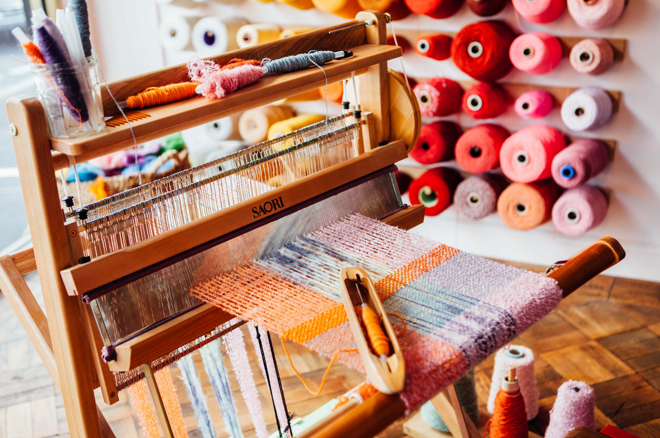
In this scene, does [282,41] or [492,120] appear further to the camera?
[492,120]

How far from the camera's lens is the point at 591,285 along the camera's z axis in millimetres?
2740

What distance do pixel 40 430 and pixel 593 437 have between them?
1.82 m

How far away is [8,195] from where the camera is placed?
335cm

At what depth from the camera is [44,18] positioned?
2.91 feet

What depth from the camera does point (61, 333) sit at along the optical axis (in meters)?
1.05

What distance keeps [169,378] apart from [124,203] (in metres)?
0.46

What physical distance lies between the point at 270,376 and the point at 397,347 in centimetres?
110

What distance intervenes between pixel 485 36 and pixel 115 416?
212 centimetres

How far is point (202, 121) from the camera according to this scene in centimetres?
111

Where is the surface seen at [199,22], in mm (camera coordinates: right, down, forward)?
(-662, -1001, 2928)

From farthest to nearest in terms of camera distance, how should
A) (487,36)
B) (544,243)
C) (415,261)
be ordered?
(544,243), (487,36), (415,261)

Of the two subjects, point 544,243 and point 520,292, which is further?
point 544,243

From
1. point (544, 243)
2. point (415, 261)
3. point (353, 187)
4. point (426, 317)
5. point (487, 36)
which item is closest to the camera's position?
point (426, 317)

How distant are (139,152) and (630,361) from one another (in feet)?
7.46

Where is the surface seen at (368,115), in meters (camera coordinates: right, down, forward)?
(0.10, -0.27, 1.50)

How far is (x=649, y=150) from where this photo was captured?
2.50 m

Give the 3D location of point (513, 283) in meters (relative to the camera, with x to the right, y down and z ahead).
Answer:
(0.35, 0.12, 1.09)

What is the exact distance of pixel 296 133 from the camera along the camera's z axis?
140 centimetres

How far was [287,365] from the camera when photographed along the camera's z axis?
7.75 feet

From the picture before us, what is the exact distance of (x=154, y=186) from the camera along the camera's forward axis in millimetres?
1172

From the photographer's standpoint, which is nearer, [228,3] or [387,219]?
[387,219]

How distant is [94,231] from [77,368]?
251mm
